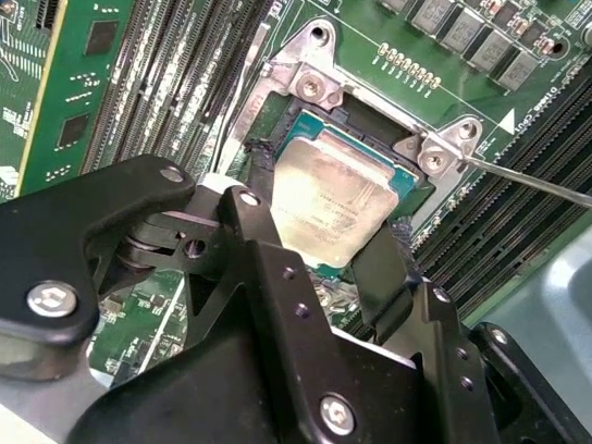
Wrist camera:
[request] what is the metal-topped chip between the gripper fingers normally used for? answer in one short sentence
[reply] it's a processor that runs a computer's instructions and calculations.
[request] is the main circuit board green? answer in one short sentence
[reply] yes, the main circuit board is green.
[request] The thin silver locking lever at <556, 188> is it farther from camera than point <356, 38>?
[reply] No.
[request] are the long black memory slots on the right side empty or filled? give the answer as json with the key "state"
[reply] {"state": "empty"}
